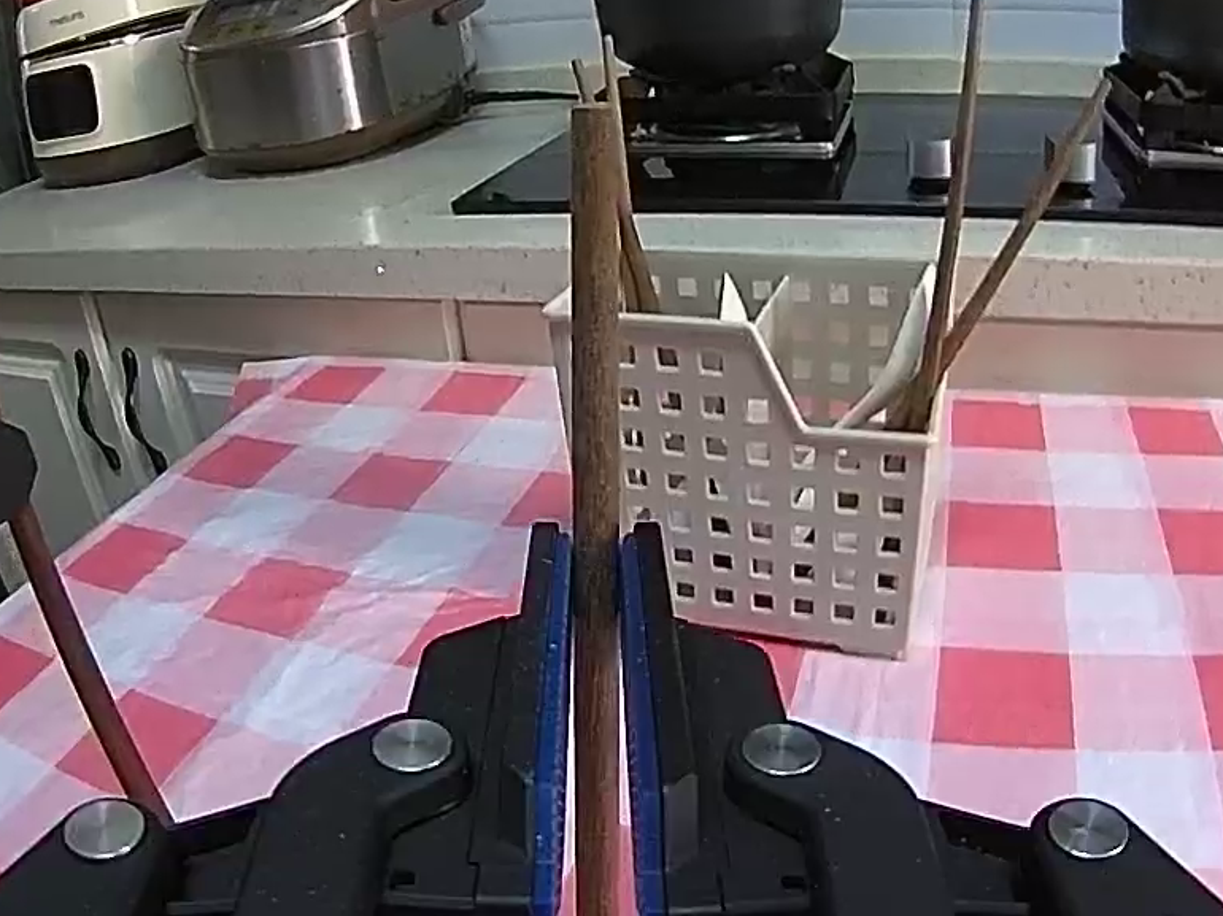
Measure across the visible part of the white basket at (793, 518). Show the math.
Actual size ≈ 15.2 cm
Edge pixels: (775, 637), (785, 273)
Apparent size = √((785 − 775)² + (637 − 273)²) = 364 px
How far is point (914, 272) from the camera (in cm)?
38.9
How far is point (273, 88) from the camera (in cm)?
90.7
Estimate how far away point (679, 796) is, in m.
0.071
